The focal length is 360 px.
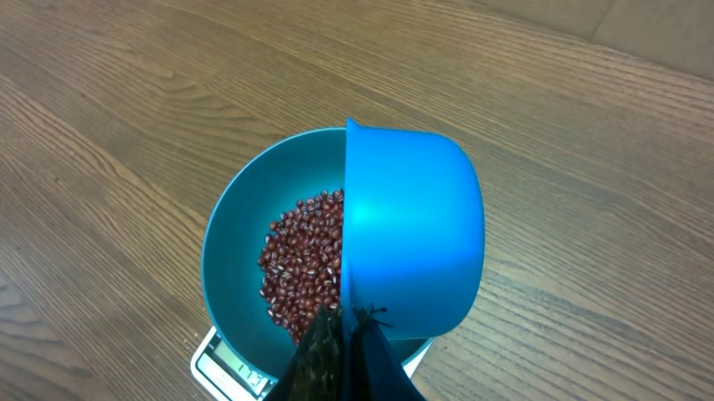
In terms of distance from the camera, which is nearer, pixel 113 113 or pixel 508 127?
pixel 508 127

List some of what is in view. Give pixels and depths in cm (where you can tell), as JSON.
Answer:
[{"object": "small blue scoop", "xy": [413, 227]}, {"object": "bowl", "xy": [223, 240], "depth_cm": 25.7}]

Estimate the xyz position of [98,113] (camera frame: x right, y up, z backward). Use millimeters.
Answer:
(-312, 105, -438)

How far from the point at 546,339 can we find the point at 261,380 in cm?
22.6

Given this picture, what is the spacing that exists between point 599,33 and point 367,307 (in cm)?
42.3

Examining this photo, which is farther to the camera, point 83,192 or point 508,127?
point 83,192

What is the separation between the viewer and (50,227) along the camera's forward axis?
387 mm

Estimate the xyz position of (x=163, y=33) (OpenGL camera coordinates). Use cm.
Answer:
(-25.2, 21.8, -47.5)

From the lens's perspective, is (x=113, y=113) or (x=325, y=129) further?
(x=113, y=113)

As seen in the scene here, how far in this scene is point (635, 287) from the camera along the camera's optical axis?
0.938 feet

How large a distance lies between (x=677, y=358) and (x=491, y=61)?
0.30 meters

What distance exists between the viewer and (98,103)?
44.4 cm

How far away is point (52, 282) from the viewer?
1.187ft

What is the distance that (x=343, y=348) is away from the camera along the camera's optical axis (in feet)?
0.25

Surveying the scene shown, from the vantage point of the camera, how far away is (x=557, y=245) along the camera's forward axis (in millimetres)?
306

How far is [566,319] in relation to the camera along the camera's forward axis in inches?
11.21

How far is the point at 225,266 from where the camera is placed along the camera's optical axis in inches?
10.08

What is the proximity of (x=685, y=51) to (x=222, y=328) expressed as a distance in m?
0.47
